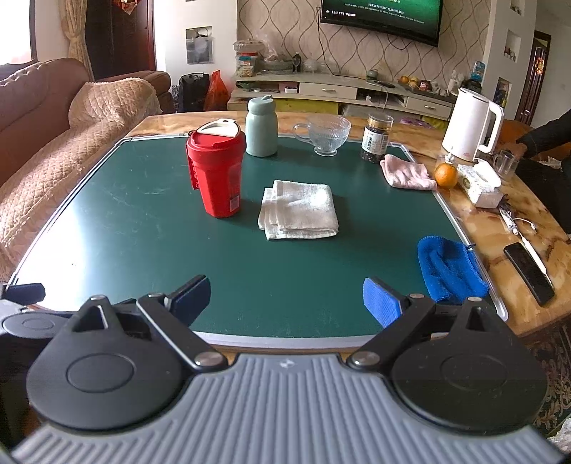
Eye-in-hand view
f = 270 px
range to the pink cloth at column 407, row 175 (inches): 22.3
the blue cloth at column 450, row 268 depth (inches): 14.5
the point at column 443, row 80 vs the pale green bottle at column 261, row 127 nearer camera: pale green bottle at column 261, row 127
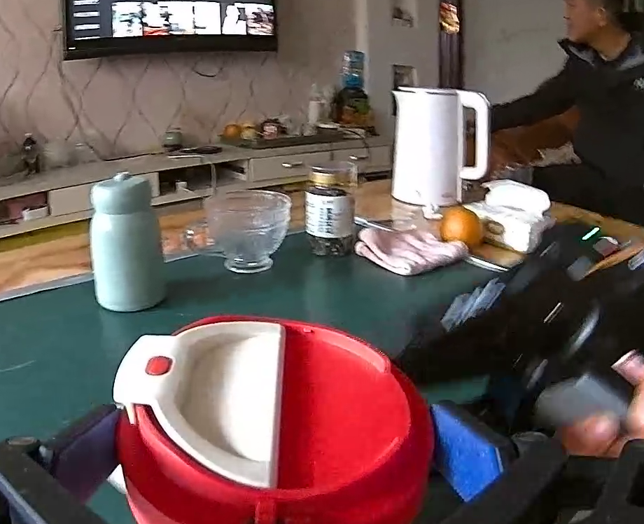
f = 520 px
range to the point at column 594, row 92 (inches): 53.9
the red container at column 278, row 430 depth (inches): 4.8
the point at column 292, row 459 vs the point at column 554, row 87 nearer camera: point at column 292, row 459
